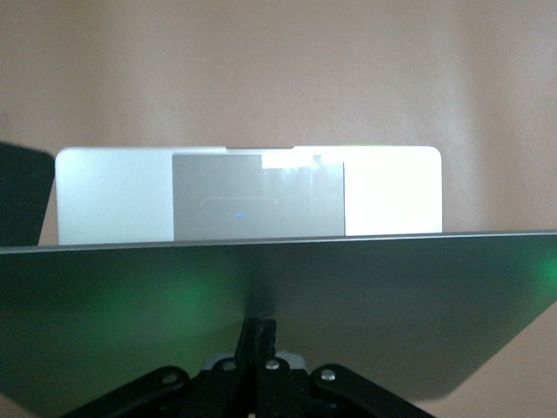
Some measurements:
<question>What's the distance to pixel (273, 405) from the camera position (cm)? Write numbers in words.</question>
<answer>Nine centimetres.</answer>
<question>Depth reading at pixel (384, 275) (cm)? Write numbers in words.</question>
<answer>Fifteen centimetres.</answer>
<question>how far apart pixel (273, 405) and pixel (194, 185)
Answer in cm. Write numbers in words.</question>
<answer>Twenty centimetres.</answer>
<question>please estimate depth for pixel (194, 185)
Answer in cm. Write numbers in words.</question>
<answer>Twenty-six centimetres.</answer>
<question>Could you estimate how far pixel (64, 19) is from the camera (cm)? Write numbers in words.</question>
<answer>Twenty-six centimetres.</answer>
